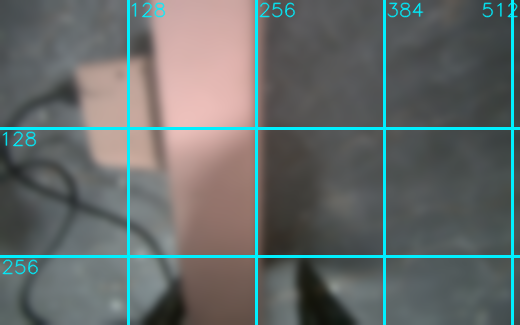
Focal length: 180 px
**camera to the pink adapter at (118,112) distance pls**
75 mm.

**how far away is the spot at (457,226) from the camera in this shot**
87 mm.

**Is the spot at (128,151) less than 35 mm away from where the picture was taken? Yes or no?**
No.

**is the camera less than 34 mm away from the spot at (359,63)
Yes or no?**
No.

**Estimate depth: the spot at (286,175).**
94 mm.

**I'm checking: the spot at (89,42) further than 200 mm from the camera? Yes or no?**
No.

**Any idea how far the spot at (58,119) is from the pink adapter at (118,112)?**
75 mm.

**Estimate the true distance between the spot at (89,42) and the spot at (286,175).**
126 mm.

